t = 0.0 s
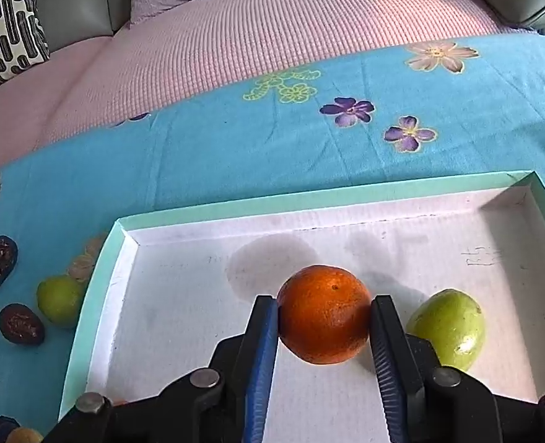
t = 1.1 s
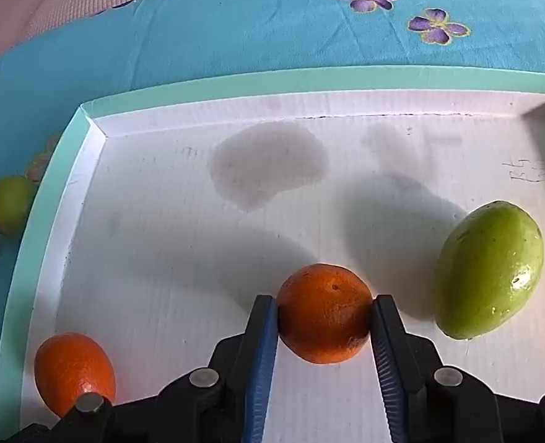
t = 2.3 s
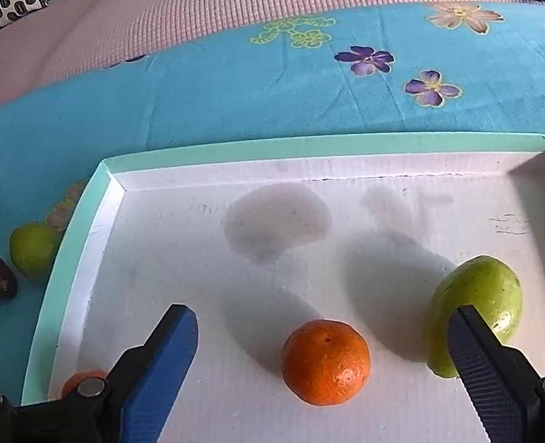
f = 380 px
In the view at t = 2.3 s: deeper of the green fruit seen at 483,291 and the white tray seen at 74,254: the white tray
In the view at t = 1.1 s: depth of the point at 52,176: 0.184 metres
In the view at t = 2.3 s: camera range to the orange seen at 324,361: 0.134 metres
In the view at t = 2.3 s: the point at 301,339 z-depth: 0.144 metres
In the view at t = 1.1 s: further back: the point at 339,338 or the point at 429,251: the point at 429,251
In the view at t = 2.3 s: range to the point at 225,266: 0.201 metres
